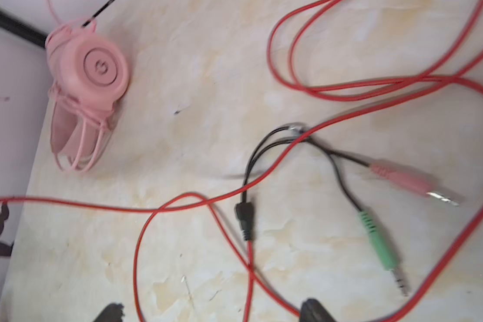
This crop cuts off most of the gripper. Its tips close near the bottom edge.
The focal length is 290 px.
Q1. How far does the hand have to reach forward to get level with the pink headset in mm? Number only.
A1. 370

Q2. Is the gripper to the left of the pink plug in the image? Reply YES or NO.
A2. YES

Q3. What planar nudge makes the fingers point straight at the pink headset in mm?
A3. left 171; up 2

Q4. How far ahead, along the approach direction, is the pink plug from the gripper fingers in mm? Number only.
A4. 87

